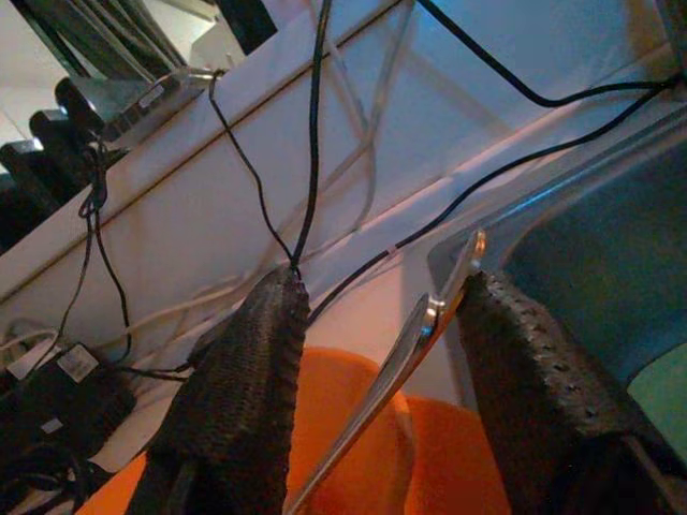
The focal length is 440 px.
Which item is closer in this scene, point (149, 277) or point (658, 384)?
point (658, 384)

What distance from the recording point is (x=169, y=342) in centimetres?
53.7

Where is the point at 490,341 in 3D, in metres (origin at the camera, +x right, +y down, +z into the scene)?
(0.028, 0.015, 0.082)

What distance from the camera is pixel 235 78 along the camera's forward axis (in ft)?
1.304

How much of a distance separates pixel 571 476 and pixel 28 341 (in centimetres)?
67.4

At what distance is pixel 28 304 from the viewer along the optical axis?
0.551m

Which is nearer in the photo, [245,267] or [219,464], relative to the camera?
[219,464]

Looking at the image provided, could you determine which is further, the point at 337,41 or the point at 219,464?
the point at 337,41

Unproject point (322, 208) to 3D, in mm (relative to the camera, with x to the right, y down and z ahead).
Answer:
(-23, -54, 453)

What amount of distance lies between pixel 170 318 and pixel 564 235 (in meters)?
0.433

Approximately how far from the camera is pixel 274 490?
0.070 metres

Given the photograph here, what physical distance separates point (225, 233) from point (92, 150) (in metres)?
0.145

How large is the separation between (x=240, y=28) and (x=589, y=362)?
0.475 m

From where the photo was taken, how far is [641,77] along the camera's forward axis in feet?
1.214

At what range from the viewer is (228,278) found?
49.3 centimetres

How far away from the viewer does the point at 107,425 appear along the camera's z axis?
0.495 m

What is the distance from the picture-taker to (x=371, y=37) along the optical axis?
37.8 cm

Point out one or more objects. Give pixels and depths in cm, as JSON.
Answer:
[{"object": "thin metal utensil", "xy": [424, 327], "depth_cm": 9.9}]
